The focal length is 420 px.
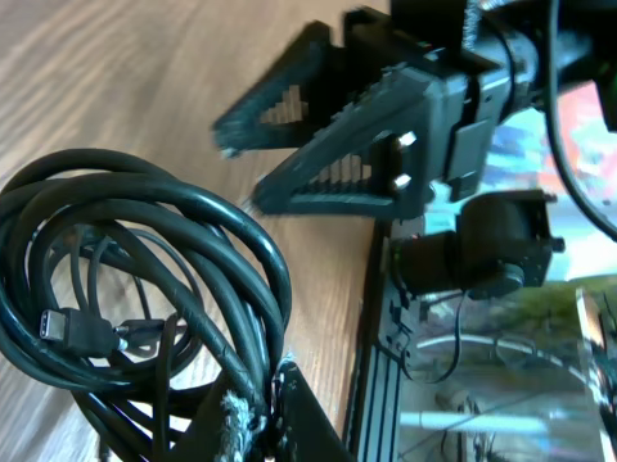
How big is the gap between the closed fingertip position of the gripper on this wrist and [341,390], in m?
0.318

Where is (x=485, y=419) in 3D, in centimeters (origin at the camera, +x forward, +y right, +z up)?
(164.3, 66.7, -71.6)

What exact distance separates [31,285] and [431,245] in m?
0.380

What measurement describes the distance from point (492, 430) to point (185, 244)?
6.112 ft

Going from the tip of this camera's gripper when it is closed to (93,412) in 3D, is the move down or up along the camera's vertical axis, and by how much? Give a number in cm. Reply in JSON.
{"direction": "down", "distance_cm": 2.1}

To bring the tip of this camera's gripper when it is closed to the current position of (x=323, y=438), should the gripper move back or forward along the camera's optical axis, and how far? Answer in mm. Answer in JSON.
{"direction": "back", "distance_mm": 34}

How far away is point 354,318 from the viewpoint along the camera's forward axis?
16.96 inches

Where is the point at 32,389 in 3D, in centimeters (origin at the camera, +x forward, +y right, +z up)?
(20.5, -14.4, -8.3)

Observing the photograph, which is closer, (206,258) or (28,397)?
(206,258)

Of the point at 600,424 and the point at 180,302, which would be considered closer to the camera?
the point at 180,302

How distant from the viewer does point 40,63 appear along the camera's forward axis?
0.246m

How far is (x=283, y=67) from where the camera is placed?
0.203 meters

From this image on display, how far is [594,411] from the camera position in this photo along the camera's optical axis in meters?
1.139

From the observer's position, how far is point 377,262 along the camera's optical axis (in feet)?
1.535

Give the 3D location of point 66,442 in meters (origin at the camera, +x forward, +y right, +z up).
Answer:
(0.211, -0.130, -0.114)

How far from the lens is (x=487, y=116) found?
174 mm

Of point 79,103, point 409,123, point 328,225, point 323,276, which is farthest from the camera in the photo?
point 328,225

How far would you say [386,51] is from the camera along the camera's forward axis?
0.181m

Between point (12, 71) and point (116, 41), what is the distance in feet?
0.271

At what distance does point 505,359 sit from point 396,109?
1354 mm

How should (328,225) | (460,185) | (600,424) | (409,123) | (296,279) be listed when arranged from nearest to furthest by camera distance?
(409,123) < (460,185) < (296,279) < (328,225) < (600,424)

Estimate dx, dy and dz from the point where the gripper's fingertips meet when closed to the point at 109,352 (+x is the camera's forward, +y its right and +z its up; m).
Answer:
(0.029, -0.051, -0.004)

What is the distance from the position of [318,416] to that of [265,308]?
29mm

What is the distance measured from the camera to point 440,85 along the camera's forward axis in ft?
0.528

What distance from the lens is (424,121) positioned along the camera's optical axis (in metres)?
0.165

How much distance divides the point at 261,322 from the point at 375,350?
1.133ft

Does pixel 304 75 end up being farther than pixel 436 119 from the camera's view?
Yes
